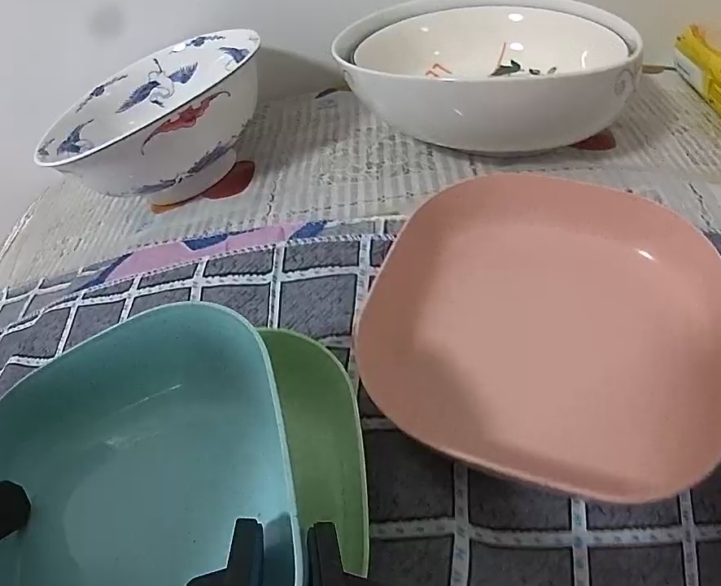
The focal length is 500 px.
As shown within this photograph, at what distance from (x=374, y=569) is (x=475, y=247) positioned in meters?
0.144

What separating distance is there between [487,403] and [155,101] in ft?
1.213

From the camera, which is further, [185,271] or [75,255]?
[75,255]

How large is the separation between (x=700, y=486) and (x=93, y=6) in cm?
51.9

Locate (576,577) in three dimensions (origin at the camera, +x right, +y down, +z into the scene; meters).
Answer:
(0.072, 0.084, 0.130)

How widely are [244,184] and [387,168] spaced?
3.94 inches

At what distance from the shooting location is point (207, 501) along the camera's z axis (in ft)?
0.438

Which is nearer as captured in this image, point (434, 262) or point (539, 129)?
point (434, 262)

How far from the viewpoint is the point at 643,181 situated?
9.62 inches

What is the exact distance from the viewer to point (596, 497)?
12.3cm

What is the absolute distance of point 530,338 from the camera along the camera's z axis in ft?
0.625

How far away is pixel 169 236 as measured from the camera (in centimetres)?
31.4

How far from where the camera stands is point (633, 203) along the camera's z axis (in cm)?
20.0

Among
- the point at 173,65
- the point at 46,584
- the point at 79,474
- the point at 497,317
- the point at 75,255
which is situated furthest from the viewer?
the point at 173,65

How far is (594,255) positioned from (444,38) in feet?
0.763

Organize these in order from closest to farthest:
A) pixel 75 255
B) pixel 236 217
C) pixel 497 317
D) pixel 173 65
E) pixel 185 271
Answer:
pixel 497 317 < pixel 185 271 < pixel 236 217 < pixel 75 255 < pixel 173 65

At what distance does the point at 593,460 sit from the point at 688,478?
0.123 feet

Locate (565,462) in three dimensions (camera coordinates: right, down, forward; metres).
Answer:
(0.071, 0.053, 0.153)

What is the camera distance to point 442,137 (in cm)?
27.1

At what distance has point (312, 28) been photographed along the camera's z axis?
15.03 inches

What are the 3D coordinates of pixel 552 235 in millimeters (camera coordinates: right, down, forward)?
(88, -29, 220)

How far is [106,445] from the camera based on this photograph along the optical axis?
15.9 centimetres

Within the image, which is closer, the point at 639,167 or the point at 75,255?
the point at 639,167
